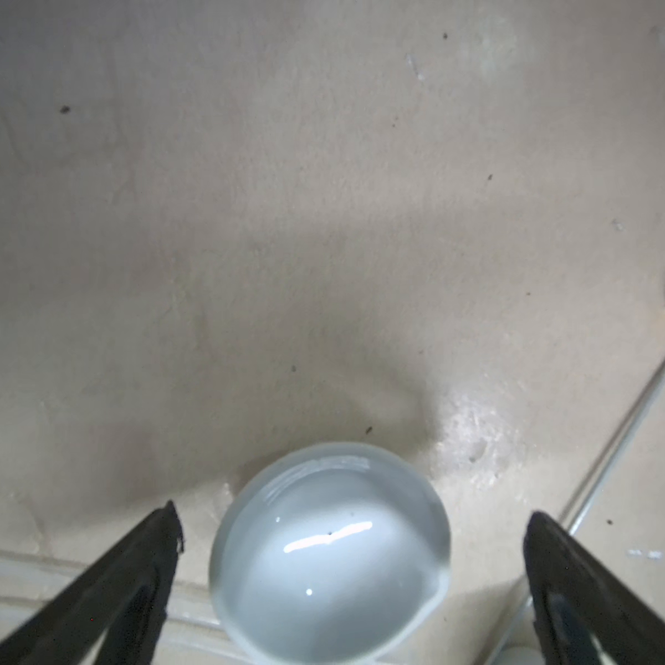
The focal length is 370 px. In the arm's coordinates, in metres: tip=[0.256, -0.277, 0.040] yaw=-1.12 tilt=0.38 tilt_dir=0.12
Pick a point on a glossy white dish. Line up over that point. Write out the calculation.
Glossy white dish: at (329, 553)
Going straight down, the gripper lands at: (340, 498)
Error right in the image: about -0.004 m
Error up in the image: about -0.017 m
Image right, in the arm's axes = (cos(yaw), sin(yaw)) = (cos(-1.12), sin(-1.12)) = (0.436, -0.900)
Image up, in the arm's axes = (-sin(yaw), cos(yaw)) = (0.900, 0.436)
Move = error right * image right + error up * image up = -0.004 * (0.436, -0.900) + (-0.017) * (0.900, 0.436) = (-0.017, -0.004) m
Target = tip + move = (0.256, -0.277) + (-0.017, -0.004) = (0.239, -0.281) m
Distance to move = sqrt((-0.017)^2 + (-0.004)^2) = 0.017 m
Lined up already (within 0.02 m)? 0.017 < 0.02, so yes
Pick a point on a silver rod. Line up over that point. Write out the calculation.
Silver rod: at (631, 426)
Going straight down, the gripper lands at: (340, 498)
Error right in the image: about 0.105 m
Error up in the image: about 0.012 m
Image right, in the arm's axes = (cos(yaw), sin(yaw)) = (cos(-1.12), sin(-1.12)) = (0.436, -0.900)
Image up, in the arm's axes = (-sin(yaw), cos(yaw)) = (0.900, 0.436)
Move = error right * image right + error up * image up = 0.105 * (0.436, -0.900) + 0.012 * (0.900, 0.436) = (0.057, -0.089) m
Target = tip + move = (0.256, -0.277) + (0.057, -0.089) = (0.313, -0.366) m
Distance to move = sqrt(0.057^2 + (-0.089)^2) = 0.106 m
Lined up already (within 0.02 m)? 0.106 >= 0.02, so no
